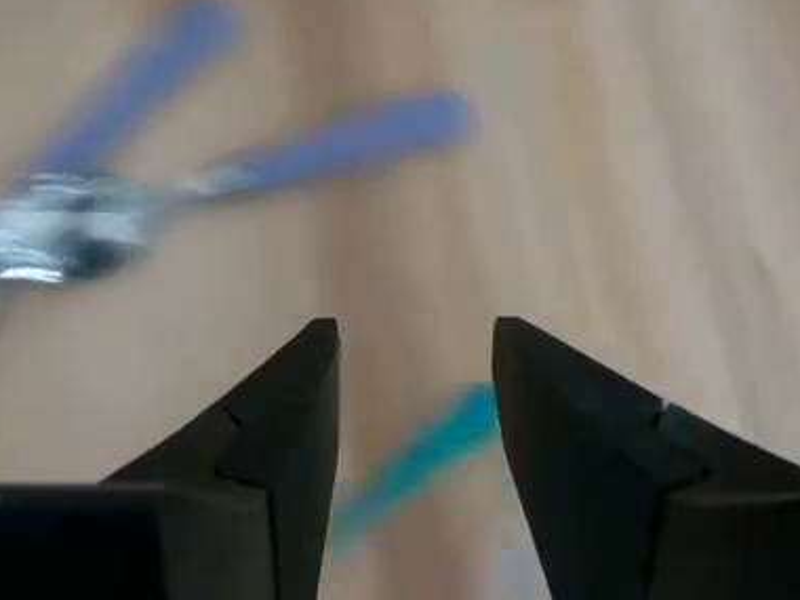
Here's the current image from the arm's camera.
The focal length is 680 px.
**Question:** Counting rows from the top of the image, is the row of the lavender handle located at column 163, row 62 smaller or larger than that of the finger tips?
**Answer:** smaller

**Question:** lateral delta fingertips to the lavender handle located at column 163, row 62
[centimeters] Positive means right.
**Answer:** -8

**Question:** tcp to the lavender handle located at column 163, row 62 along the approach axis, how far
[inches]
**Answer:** 6

